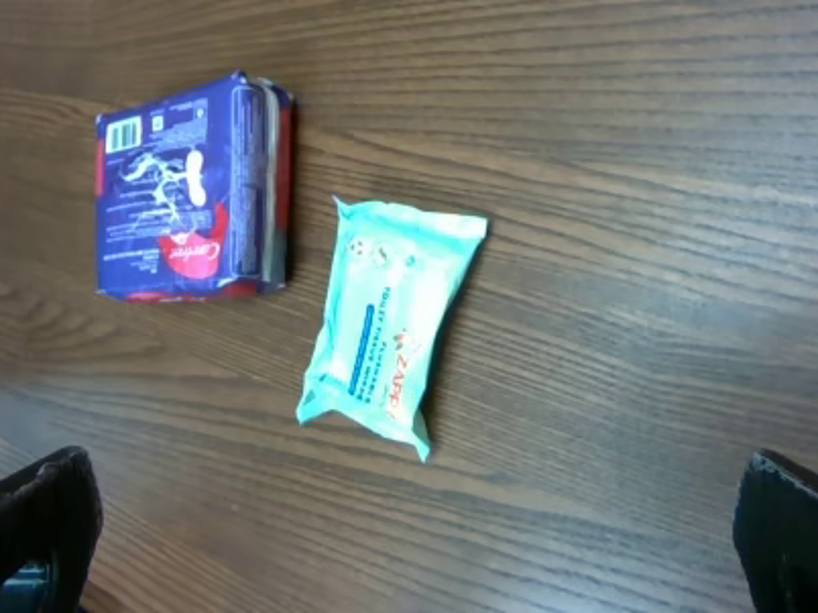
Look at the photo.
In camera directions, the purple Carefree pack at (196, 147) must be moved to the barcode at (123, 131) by 56 mm left, 15 mm up and 32 mm forward.
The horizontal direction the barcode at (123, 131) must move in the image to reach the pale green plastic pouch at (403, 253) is right.
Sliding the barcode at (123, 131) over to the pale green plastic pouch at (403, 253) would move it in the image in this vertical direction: down.
